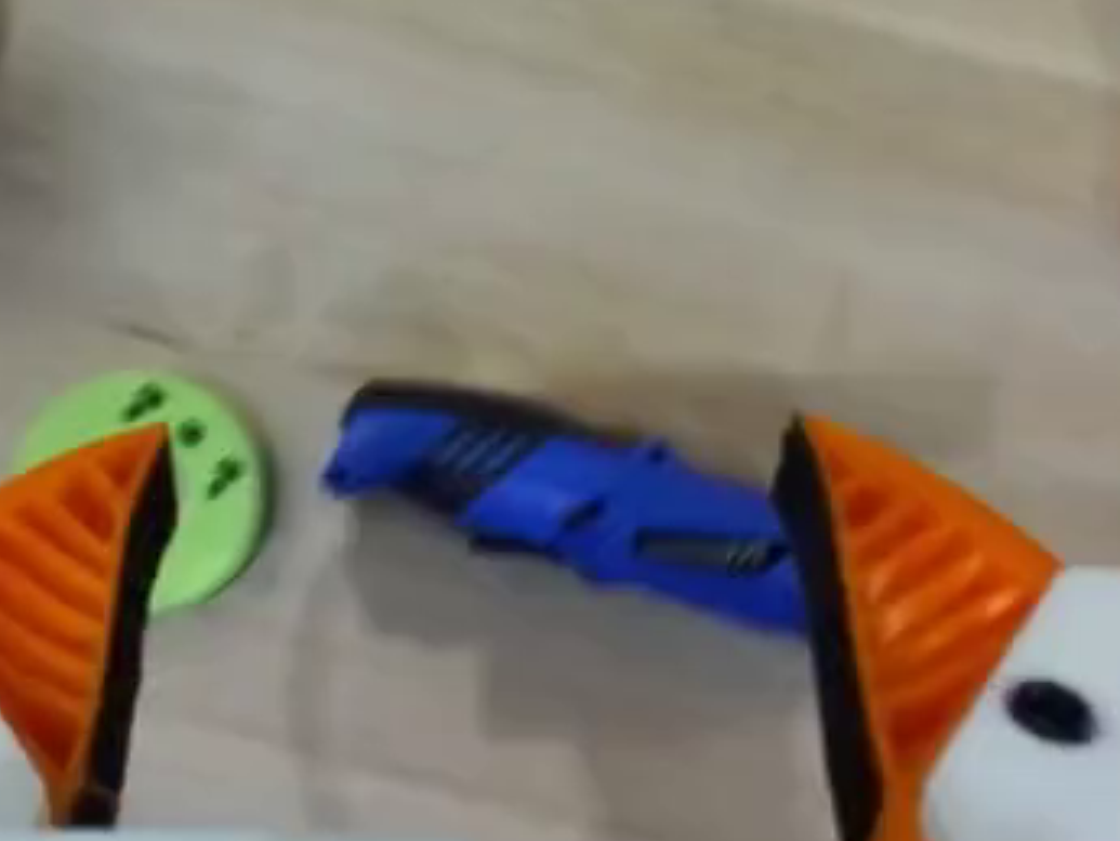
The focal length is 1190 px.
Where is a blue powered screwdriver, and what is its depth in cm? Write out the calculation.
Position in the image: (579, 501)
Endpoints: (559, 562), (598, 431)
Apparent size = sqrt((598 - 559)**2 + (562 - 431)**2) = 137 px
Physical size ~ 4.6 cm
Depth = focal length * physical size / apparent size = 1190 * 4.6 / 137 = 40.0 cm
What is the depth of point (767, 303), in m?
0.439
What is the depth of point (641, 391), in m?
0.437
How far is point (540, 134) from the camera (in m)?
0.445
